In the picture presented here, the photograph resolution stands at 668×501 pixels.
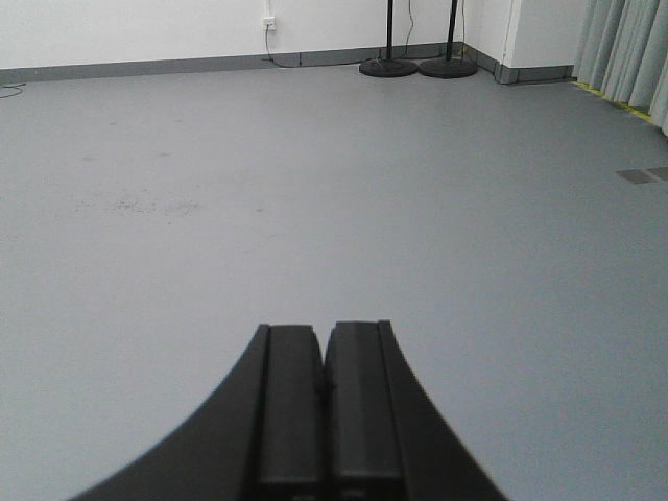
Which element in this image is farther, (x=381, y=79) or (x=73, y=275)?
(x=381, y=79)

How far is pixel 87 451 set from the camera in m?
1.08

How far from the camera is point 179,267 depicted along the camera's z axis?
1621 mm

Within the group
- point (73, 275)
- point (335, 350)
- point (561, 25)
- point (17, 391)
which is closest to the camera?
point (335, 350)

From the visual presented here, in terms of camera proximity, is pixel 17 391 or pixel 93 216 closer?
pixel 17 391

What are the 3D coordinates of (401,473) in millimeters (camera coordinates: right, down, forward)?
(13, 42, 90)

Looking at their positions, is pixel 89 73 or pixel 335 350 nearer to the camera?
pixel 335 350

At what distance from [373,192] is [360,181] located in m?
0.12

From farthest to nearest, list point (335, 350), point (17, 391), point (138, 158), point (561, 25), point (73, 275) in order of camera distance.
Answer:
point (561, 25) → point (138, 158) → point (73, 275) → point (17, 391) → point (335, 350)

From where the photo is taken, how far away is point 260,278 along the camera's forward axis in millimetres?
1562

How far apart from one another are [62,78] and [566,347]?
352.7 centimetres

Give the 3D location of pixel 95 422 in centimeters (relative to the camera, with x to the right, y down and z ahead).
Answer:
(-50.6, 42.2, 114.0)

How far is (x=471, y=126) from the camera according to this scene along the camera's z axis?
259.7 cm

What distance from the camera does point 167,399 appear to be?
1186 mm

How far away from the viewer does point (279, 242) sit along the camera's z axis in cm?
172.5

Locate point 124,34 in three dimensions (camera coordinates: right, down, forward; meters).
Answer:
(-1.338, -1.305, 3.441)

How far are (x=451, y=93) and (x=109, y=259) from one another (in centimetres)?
220.6

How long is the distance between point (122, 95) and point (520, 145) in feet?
7.66

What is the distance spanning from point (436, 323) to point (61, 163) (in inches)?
72.67

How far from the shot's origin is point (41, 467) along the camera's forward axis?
1.05 metres

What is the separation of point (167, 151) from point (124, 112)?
695 mm

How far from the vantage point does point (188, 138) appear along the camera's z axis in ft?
8.38

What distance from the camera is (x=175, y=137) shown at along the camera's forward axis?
2573 millimetres
